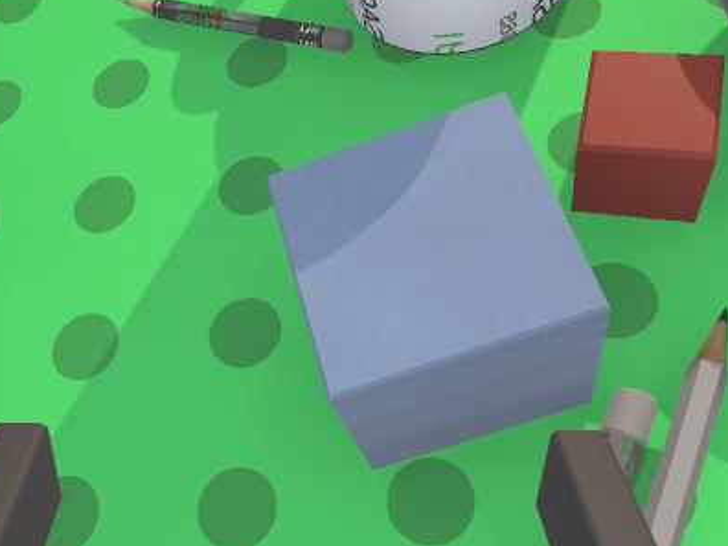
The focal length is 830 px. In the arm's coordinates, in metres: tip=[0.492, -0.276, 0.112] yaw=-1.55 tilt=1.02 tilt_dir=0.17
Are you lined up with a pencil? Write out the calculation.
Pencil: at (629, 445)
Spot straight below the gripper: (367, 535)
Offset right in the image ≈ 0.062 m
Offset up in the image ≈ 0.017 m
Image right, in the arm's axes = (cos(yaw), sin(yaw)) = (cos(-1.55), sin(-1.55)) = (0.021, -1.000)
Image up, in the arm's axes = (-sin(yaw), cos(yaw)) = (1.000, 0.021)
Move = offset right × image right + offset up × image up = 0.062 × (0.021, -1.000) + 0.017 × (1.000, 0.021) = (0.018, -0.062) m
Goal = tip + move = (0.492, -0.276) + (0.018, -0.062) = (0.510, -0.338) m
Length of the move = √(0.018² + (-0.062)²) = 0.065 m
Lined up (within 0.02 m)? 0.065 ≥ 0.02, so no
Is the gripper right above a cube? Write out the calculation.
Cube: at (648, 135)
Spot straight below the gripper: (367, 535)
Offset right in the image ≈ 0.076 m
Offset up in the image ≈ 0.086 m
Image right, in the arm's axes = (cos(yaw), sin(yaw)) = (cos(-1.55), sin(-1.55)) = (0.021, -1.000)
Image up, in the arm's axes = (-sin(yaw), cos(yaw)) = (1.000, 0.021)
Move = offset right × image right + offset up × image up = 0.076 × (0.021, -1.000) + 0.086 × (1.000, 0.021) = (0.088, -0.074) m
Goal = tip + move = (0.492, -0.276) + (0.088, -0.074) = (0.580, -0.350) m
Length of the move = √(0.088² + (-0.074)²) = 0.115 m
Lined up (within 0.02 m)? 0.115 ≥ 0.02, so no
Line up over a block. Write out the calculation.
Block: at (440, 284)
Spot straight below the gripper: (367, 535)
Offset right in the image ≈ 0.026 m
Offset up in the image ≈ 0.039 m
Image right, in the arm's axes = (cos(yaw), sin(yaw)) = (cos(-1.55), sin(-1.55)) = (0.021, -1.000)
Image up, in the arm's axes = (-sin(yaw), cos(yaw)) = (1.000, 0.021)
Move = offset right × image right + offset up × image up = 0.026 × (0.021, -1.000) + 0.039 × (1.000, 0.021) = (0.040, -0.025) m
Goal = tip + move = (0.492, -0.276) + (0.040, -0.025) = (0.532, -0.301) m
Length of the move = √(0.040² + (-0.025)²) = 0.047 m
Lined up before moving (within 0.02 m)? 0.047 ≥ 0.02, so no
